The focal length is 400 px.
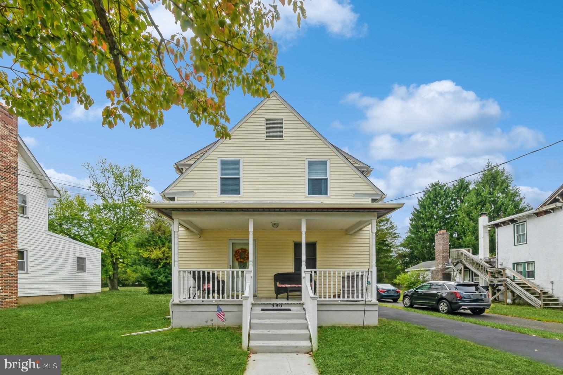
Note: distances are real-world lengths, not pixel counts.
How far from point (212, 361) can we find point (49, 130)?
5093 millimetres

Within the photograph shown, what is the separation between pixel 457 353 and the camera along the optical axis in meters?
8.12

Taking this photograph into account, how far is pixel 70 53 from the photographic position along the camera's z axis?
474 cm

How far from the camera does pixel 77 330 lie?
36.6ft

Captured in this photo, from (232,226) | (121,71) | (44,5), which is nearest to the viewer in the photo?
(44,5)

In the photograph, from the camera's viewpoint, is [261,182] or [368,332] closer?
[368,332]

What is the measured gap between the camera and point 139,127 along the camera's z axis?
627cm

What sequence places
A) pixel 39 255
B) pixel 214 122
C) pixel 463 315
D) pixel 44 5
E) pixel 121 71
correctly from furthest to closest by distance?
pixel 39 255, pixel 463 315, pixel 214 122, pixel 121 71, pixel 44 5

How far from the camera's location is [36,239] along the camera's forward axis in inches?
746

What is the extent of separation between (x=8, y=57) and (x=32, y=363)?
17.4 feet

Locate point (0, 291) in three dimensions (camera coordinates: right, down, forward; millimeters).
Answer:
(-11102, 4114, 15961)

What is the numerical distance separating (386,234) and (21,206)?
119ft

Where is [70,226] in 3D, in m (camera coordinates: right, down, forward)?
(-16.80, 3.10, 32.19)

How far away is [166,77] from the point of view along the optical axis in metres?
5.96

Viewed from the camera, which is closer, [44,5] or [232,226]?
[44,5]

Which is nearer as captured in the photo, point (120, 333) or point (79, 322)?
point (120, 333)

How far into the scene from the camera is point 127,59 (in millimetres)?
5520

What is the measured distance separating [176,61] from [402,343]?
741cm

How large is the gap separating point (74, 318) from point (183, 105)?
36.7 feet

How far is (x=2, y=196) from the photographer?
640 inches

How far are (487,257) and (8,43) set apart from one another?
27.9 meters

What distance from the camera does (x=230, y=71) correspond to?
239 inches

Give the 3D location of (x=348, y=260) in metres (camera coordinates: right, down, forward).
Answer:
(2.34, 2.55, 14.09)
